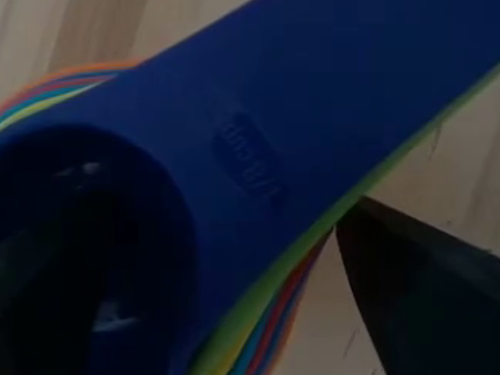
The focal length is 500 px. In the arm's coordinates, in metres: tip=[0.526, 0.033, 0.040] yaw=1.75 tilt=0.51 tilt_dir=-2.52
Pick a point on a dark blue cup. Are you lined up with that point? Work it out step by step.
Dark blue cup: at (309, 121)
Where the gripper would land: (234, 219)
Error right in the picture ≈ 0.016 m
Error up in the picture ≈ 0.017 m
Picture right, in the arm's axes = (cos(yaw), sin(yaw)) = (cos(1.75), sin(1.75)) = (-0.178, 0.984)
Picture up, in the arm's axes = (-sin(yaw), cos(yaw)) = (-0.984, -0.178)
Move = error right × picture right + error up × picture up = 0.016 × (-0.178, 0.984) + 0.017 × (-0.984, -0.178) = (-0.020, 0.013) m
Goal = tip + move = (0.526, 0.033) + (-0.020, 0.013) = (0.506, 0.046) m
Length of the move = √((-0.020)² + 0.013²) = 0.024 m
Lined up (within 0.02 m)? 0.024 ≥ 0.02, so no
